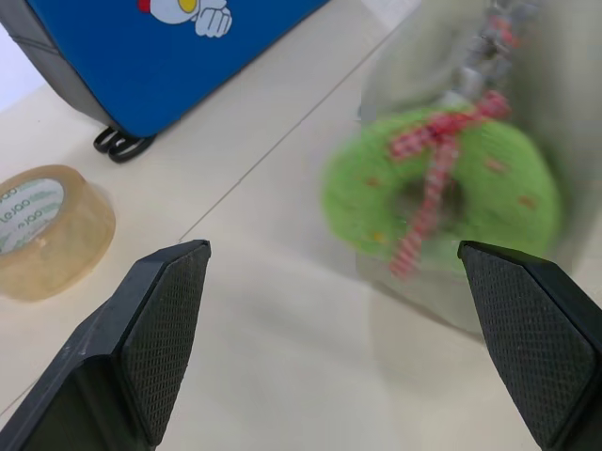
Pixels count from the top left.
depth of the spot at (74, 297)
Approximately 280 mm.
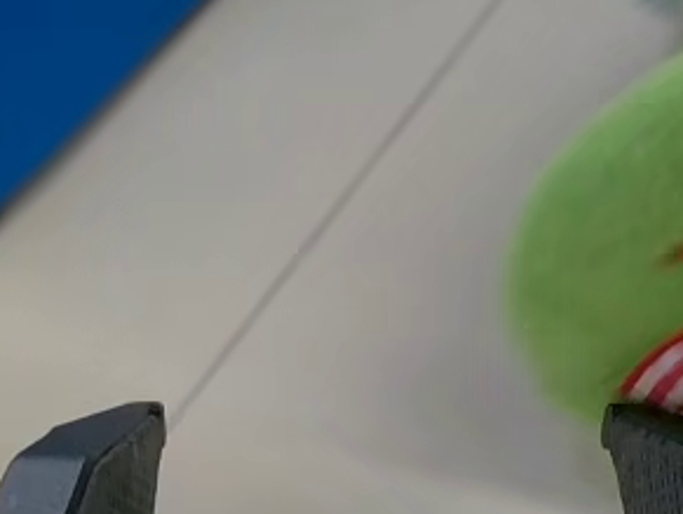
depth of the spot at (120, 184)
Approximately 333 mm.
